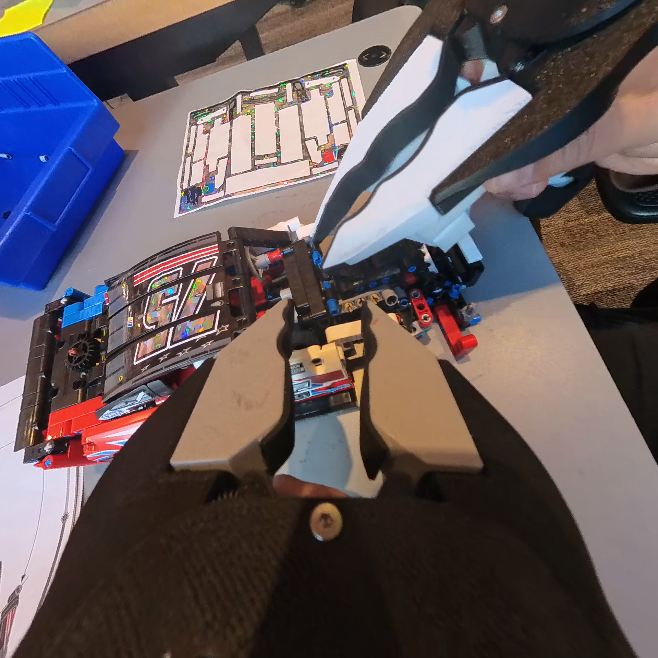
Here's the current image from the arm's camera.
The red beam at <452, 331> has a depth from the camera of 170 mm.
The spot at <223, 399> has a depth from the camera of 79 mm.
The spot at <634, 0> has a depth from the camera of 73 mm.
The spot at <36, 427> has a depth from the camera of 163 mm.
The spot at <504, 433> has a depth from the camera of 69 mm.
